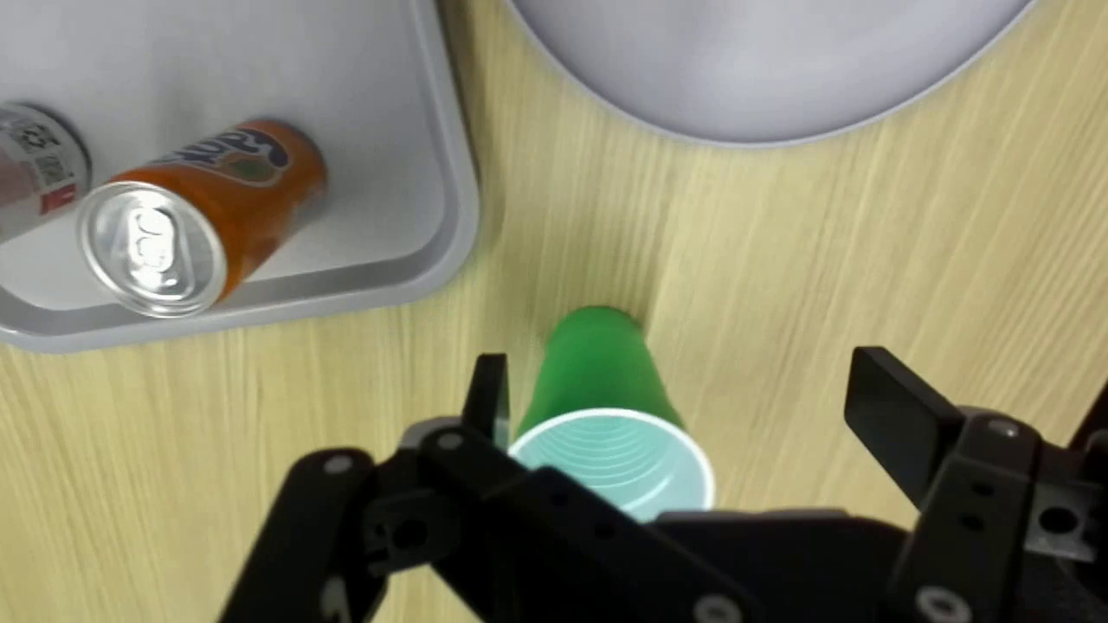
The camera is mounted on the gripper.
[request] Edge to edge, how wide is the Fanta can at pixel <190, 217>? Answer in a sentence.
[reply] The real width of the Fanta can at pixel <190, 217> is roughly 0.057 m.
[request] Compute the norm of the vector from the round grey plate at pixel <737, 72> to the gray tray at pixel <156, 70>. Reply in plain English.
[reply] Straight-line distance, the round grey plate at pixel <737, 72> to the gray tray at pixel <156, 70>: 0.275 m.
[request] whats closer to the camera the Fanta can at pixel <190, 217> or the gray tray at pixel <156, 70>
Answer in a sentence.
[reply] In this photo, of the Fanta can at pixel <190, 217> and the gray tray at pixel <156, 70>, the one closer to the camera is the Fanta can.
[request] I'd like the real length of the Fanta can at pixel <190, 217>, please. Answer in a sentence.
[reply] The real-world length of the Fanta can at pixel <190, 217> comes to approximately 0.110 m.
